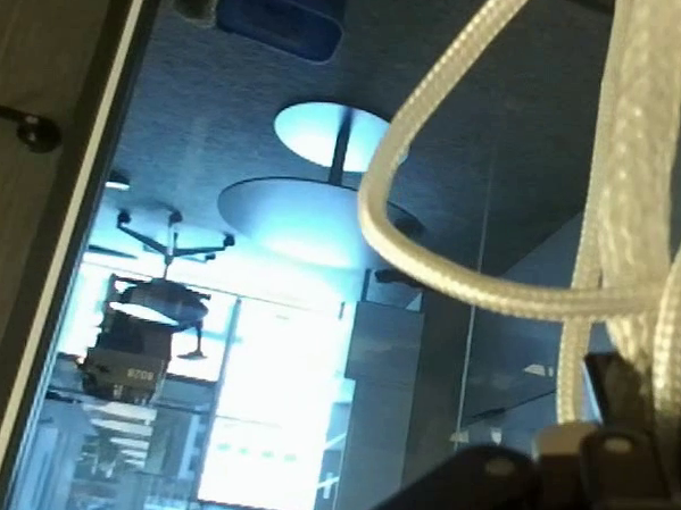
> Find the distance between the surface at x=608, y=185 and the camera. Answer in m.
0.15 metres
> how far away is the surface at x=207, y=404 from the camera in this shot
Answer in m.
4.78 metres
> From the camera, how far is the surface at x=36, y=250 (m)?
1.99 metres
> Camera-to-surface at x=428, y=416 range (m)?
4.88 metres
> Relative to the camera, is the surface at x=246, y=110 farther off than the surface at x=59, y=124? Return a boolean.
true
